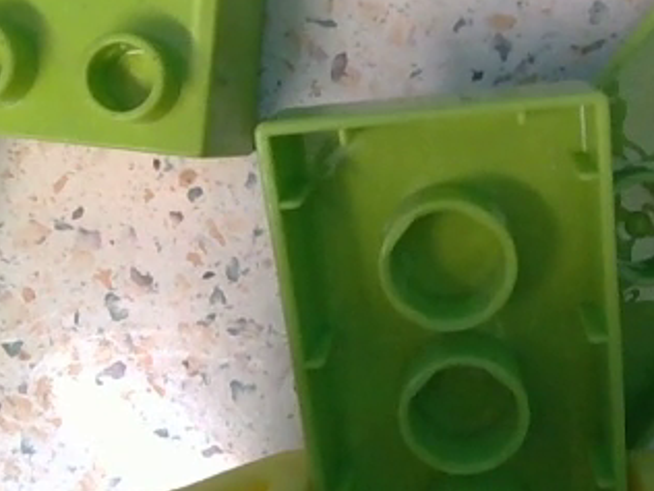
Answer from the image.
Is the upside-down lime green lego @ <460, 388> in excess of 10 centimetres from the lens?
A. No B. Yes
A
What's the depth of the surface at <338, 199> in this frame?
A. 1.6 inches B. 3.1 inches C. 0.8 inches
B
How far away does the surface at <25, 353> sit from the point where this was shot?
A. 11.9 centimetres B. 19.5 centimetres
A
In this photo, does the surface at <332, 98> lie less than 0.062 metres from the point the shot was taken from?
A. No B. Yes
A
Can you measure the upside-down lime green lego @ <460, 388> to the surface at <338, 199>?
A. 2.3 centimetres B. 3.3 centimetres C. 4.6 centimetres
A
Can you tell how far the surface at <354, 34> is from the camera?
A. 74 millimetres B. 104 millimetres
B
